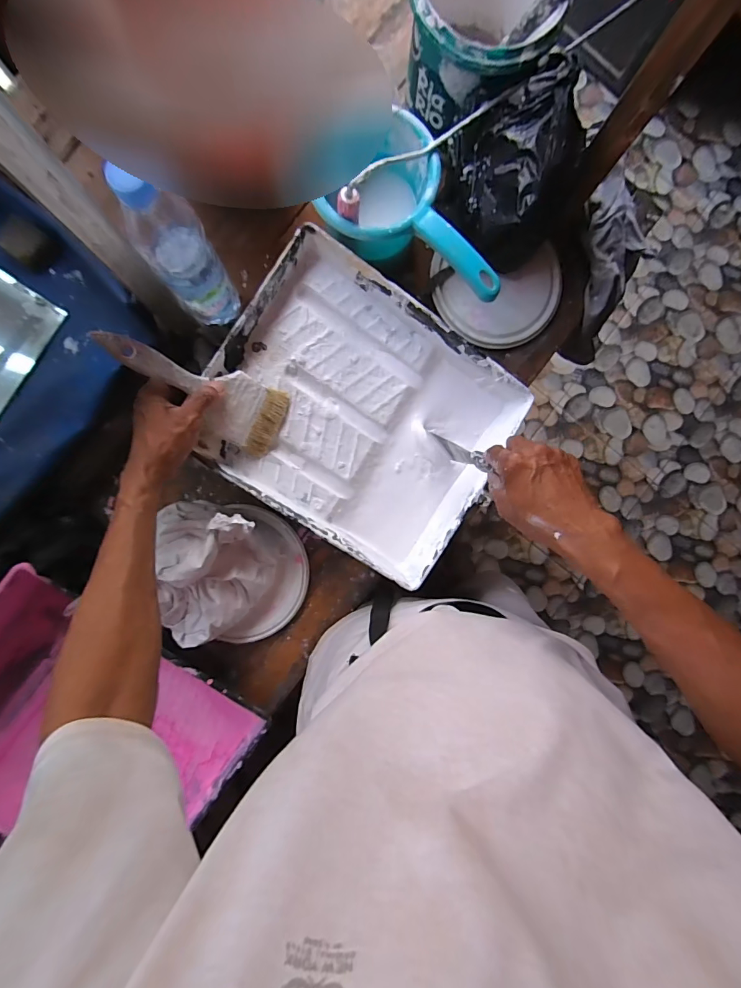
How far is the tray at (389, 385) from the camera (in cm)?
51.9
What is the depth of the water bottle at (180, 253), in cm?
43.2
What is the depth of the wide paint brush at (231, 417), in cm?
43.9
